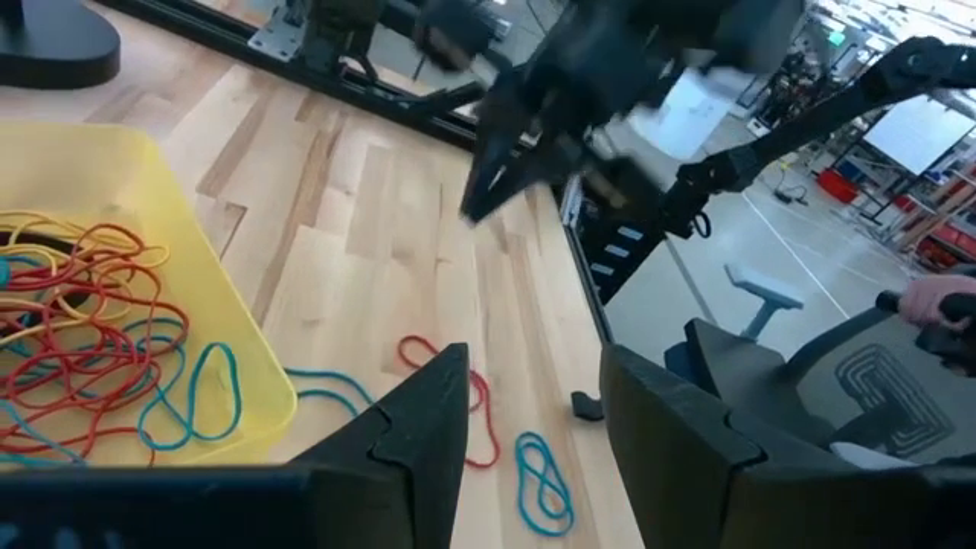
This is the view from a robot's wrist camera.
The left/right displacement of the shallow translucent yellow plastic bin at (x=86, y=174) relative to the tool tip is 30 centimetres left.
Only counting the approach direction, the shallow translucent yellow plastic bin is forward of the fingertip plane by 25 centimetres.
